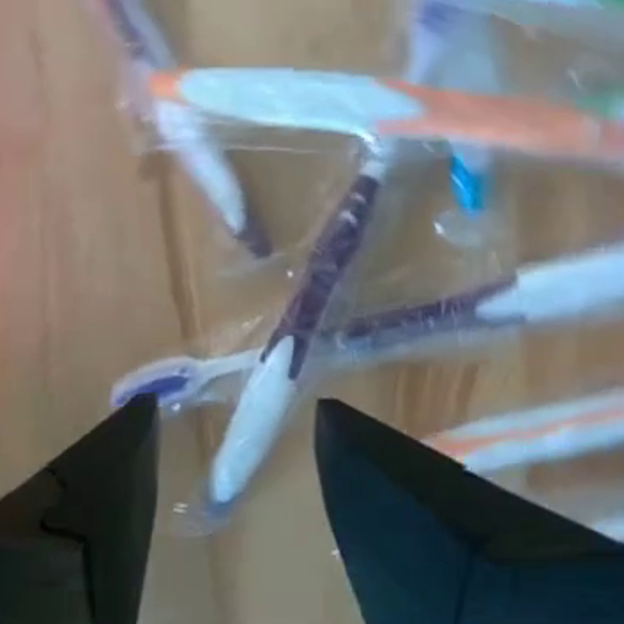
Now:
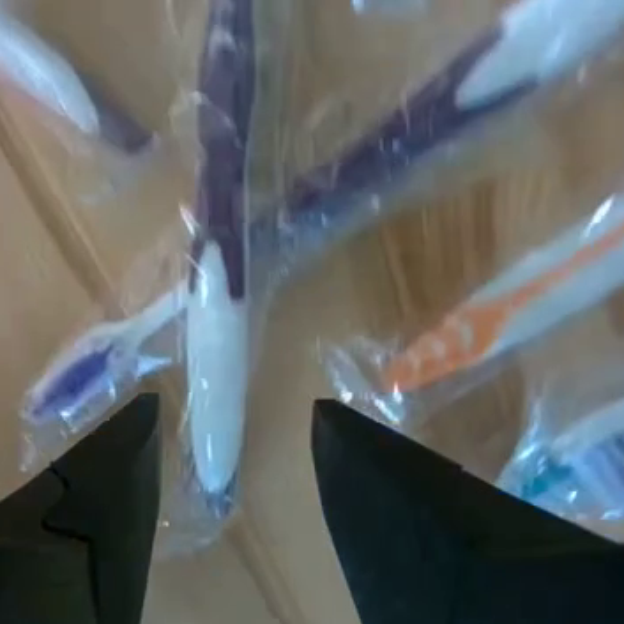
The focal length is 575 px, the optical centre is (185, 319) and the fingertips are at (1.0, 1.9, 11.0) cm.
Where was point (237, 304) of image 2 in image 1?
[290, 381]
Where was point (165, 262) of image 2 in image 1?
[250, 334]
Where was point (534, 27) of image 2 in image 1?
[535, 288]
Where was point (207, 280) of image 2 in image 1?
[276, 357]
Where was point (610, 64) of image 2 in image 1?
[572, 327]
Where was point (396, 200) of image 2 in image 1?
[417, 353]
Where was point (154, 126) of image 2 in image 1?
[281, 248]
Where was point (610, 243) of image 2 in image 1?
[543, 430]
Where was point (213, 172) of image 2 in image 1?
[308, 293]
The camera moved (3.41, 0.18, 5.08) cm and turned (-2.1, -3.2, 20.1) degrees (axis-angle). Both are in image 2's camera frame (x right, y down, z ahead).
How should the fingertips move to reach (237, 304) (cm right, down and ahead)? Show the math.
Match in image 1: (290, 381)
Lens distortion: small
Corrected for the turn = (290, 381) rotated by (2.1, 3.2, -20.1) degrees = (334, 315)
Parallax in x = 334 - 237 = 97 px
Pixels from centre = 334 - 185 = 149 px
Depth = (focal length * move right - pixels from centre * move ahead) / parallax = (575 * 3.41 - 149 * 5.08) / 97 = (1960.75 - 756.92) / 97 = 1203.83 / 97 = 12.4 cm
Right of the camera = (x - centre x) * depth / focal length = (237 - 185) * 12.4 / 575 = 1.1 cm
Down from the camera = (y - centre y) * depth / focal length = (304 - 319) * 12.4 / 575 = -0.3 cm
From the fingertips = (right, down, depth) - fingertips = (1.1, -0.3, 12.4) - (1.0, 1.9, 11.0) = (0.1, -2.2, 1.4) cm
Would closing now pinch that exact spot? no
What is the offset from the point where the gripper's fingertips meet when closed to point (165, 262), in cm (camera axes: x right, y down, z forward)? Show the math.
Match in image 1: (250, 334)
Lens distortion: small
Corrected for the turn = (250, 334) rotated by (2.1, 3.2, -20.1) degrees = (280, 284)
Parallax in x = 280 - 165 = 115 px
Pixels from centre = 280 - 185 = 95 px
Depth = (focal length * move right - pixels from centre * move ahead) / parallax = (575 * 3.41 - 95 * 5.08) / 115 = (1960.75 - 482.6) / 115 = 1478.15 / 115 = 12.9 cm
Right of the camera = (x - centre x) * depth / focal length = (165 - 185) * 12.9 / 575 = -0.4 cm
Down from the camera = (y - centre y) * depth / focal length = (262 - 319) * 12.9 / 575 = -1.3 cm
From the fingertips = (right, down, depth) - fingertips = (-0.4, -1.3, 12.9) - (1.0, 1.9, 11.0) = (-1.4, -3.2, 1.9) cm
Would closing now pinch that exact spot? no
